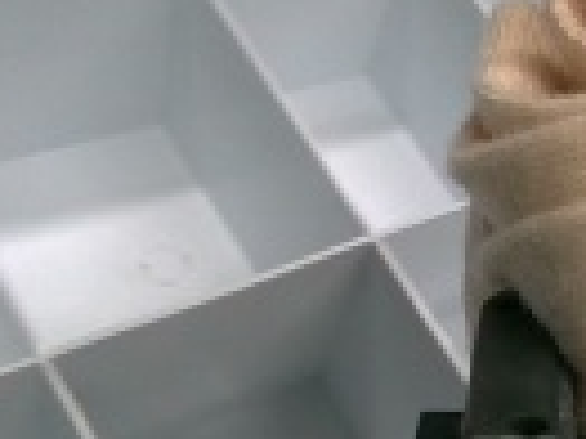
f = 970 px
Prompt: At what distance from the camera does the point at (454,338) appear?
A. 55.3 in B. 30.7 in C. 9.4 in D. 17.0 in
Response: C

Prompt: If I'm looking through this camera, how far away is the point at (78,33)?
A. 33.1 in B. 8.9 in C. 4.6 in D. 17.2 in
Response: B

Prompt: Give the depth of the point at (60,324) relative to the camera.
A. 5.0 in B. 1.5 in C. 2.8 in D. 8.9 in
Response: D

